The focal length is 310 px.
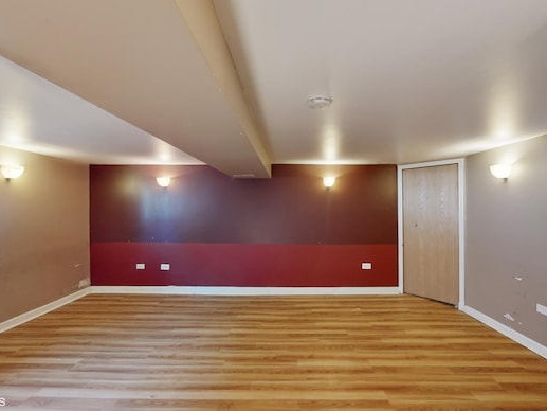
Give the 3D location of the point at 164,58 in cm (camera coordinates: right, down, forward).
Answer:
(-41, -55, 113)

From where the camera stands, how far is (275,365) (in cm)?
291

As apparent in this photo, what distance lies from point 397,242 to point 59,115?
5062mm

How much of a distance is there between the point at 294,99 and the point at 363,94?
0.45 meters

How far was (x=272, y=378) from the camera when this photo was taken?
270 cm

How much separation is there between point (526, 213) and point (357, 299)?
2.56 metres

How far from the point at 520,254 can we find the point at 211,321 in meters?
3.71

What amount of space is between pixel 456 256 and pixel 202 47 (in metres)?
4.79

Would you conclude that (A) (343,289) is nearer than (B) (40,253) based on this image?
No

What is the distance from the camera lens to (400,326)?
155 inches

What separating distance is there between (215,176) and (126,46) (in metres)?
4.29

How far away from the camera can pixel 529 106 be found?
2.36m

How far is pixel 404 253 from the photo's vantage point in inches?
210

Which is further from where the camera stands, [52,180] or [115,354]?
[52,180]

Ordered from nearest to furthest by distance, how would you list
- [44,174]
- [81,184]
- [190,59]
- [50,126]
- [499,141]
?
[190,59] < [50,126] < [499,141] < [44,174] < [81,184]

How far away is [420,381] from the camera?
2.71m

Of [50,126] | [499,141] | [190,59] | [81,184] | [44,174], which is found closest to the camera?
[190,59]

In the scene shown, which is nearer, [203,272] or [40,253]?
[40,253]

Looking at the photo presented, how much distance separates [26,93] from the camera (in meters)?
1.90

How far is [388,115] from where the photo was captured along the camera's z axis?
100 inches

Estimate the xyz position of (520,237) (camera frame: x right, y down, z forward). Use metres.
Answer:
(2.71, 0.36, 3.54)

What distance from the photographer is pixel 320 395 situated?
248 centimetres

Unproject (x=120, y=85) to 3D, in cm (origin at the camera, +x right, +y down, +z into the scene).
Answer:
(-70, -55, 137)
